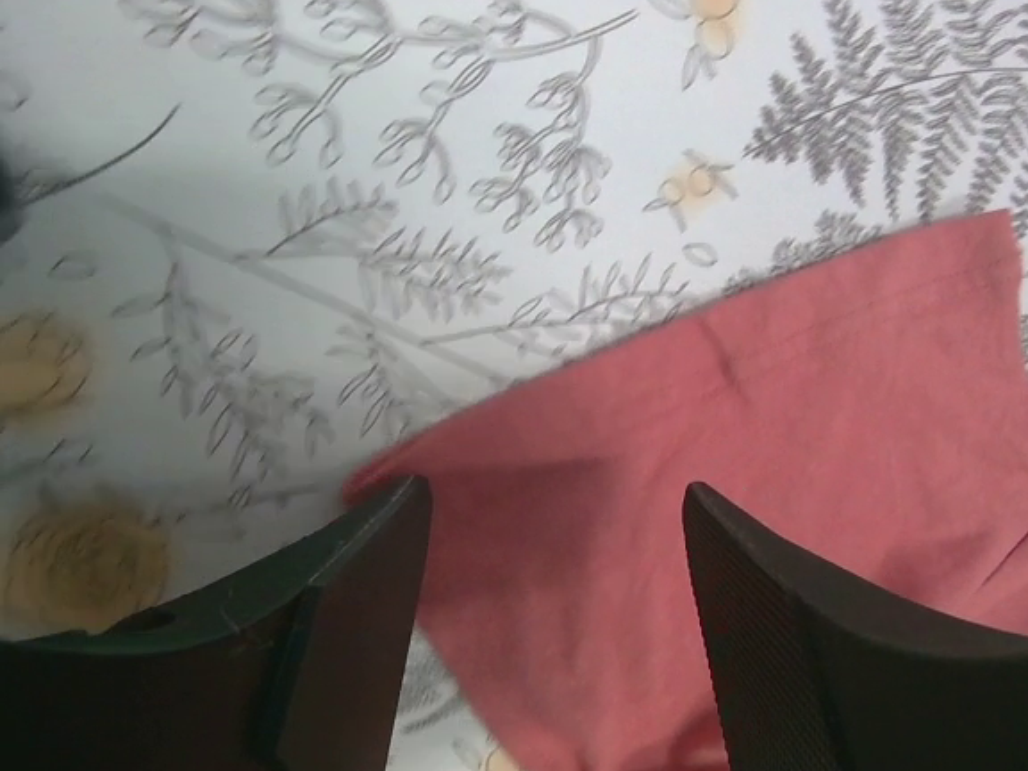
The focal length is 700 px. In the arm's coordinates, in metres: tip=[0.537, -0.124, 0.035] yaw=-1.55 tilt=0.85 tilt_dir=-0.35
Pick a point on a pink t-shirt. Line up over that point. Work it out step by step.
Pink t-shirt: pixel (850, 397)
Where the gripper would land: (525, 482)
Gap right in the picture: about 0.095 m
Gap up in the picture: about 0.018 m
Picture right, in the arm's axes = (cos(yaw), sin(yaw)) = (cos(-1.55), sin(-1.55)) = (0.021, -1.000)
Picture up, in the arm's axes = (-sin(yaw), cos(yaw)) = (1.000, 0.021)
Move = gap right * picture right + gap up * picture up = 0.095 * (0.021, -1.000) + 0.018 * (1.000, 0.021) = (0.020, -0.095) m
Goal = tip + move = (0.537, -0.124) + (0.020, -0.095) = (0.557, -0.219) m
Length of the move = sqrt(0.020^2 + (-0.095)^2) = 0.097 m
Lined up before the move (within 0.02 m)? 0.097 >= 0.02, so no
